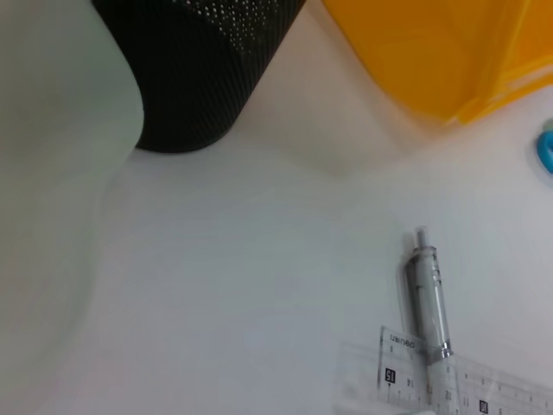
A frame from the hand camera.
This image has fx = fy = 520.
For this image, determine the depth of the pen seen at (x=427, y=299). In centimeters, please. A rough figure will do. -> 24 cm
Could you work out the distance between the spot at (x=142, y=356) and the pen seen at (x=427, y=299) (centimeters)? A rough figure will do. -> 12 cm
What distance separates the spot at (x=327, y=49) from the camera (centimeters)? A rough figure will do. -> 29 cm
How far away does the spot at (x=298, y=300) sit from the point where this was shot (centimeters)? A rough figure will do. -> 22 cm
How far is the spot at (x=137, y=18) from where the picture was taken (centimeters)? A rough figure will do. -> 17 cm
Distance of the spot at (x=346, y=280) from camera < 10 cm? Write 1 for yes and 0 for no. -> 0
